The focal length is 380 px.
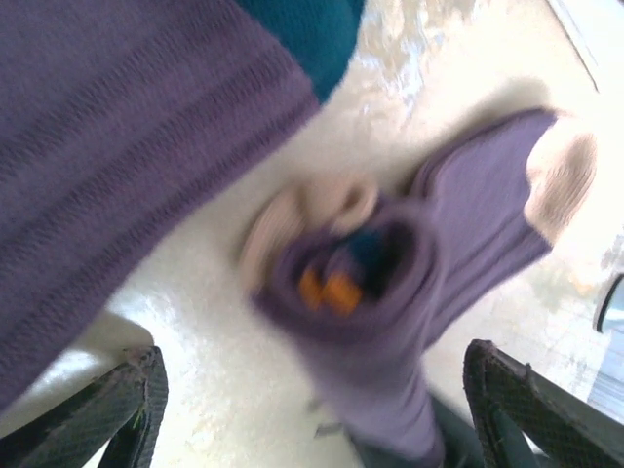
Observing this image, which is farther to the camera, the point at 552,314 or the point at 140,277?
the point at 552,314

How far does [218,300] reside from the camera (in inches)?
4.12

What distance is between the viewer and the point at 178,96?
0.225 feet

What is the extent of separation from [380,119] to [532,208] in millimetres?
107

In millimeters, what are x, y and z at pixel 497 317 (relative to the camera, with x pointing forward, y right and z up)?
(237, 119, -54)

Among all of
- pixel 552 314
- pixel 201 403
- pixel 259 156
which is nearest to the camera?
pixel 259 156

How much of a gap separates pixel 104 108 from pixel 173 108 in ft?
0.037

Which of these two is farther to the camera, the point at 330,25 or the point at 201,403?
the point at 201,403

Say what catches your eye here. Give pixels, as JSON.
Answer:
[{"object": "roll", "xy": [370, 283]}]

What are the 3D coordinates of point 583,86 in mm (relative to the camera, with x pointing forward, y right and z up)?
(219, 161, 85)

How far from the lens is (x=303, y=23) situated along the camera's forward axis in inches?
2.80

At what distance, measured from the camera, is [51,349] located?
0.069m

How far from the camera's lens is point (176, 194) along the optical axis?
0.076m

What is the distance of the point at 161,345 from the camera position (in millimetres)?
97

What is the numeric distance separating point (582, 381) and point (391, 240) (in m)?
0.540

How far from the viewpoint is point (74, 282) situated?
69 mm

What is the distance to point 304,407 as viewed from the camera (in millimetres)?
142

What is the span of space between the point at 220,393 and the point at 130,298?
45 mm
